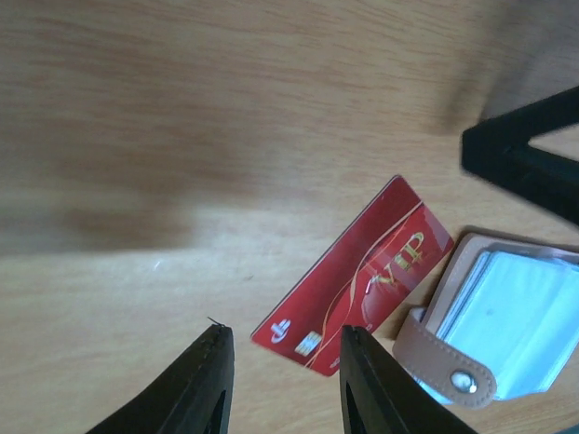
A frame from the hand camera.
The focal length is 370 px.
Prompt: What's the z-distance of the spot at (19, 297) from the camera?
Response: approx. 10.2 cm

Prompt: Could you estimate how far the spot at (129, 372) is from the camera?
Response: approx. 12.7 cm

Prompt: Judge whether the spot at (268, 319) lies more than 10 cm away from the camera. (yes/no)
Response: yes

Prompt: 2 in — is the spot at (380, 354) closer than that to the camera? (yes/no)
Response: no

